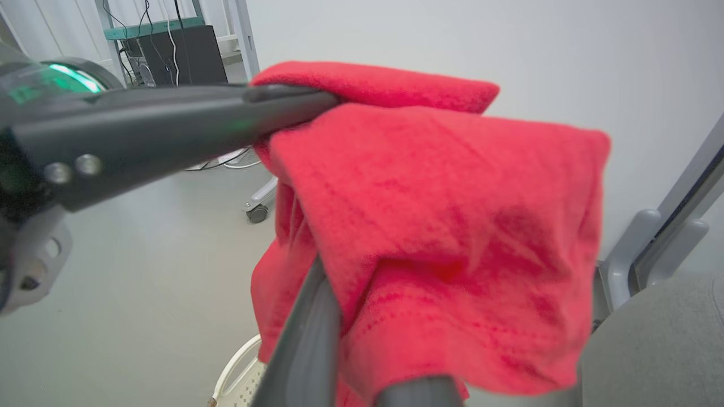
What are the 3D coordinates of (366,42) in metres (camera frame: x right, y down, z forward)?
(0.015, -0.343, 0.593)

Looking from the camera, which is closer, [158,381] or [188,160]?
[188,160]

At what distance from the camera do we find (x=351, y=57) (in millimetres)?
625

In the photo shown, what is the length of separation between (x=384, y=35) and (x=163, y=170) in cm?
61.4

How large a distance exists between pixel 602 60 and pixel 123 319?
1.102 m

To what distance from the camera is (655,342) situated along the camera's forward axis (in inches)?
11.25

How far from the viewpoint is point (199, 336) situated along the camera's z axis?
1.944ft

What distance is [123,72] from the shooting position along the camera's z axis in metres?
1.470

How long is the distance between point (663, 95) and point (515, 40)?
9.92 inches

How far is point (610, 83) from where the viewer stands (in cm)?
44.4

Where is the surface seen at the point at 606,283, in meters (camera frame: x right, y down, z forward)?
(0.553, 0.185, 0.596)

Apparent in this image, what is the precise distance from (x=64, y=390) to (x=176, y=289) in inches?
10.77

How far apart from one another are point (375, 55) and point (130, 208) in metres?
0.995

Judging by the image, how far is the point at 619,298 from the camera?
55.7 cm

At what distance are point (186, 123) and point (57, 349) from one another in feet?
2.883

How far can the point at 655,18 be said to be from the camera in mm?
375

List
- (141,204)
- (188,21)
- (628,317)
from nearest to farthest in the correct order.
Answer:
(628,317), (141,204), (188,21)

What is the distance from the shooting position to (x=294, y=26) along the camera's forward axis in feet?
2.125

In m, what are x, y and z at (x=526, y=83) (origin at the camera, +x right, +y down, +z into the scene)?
(0.309, -0.218, 0.501)

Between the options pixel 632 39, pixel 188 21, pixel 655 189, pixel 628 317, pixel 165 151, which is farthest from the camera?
pixel 188 21

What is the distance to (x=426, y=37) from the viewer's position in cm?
53.6

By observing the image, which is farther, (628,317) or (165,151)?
(628,317)

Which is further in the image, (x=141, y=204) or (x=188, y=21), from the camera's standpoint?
(x=188, y=21)
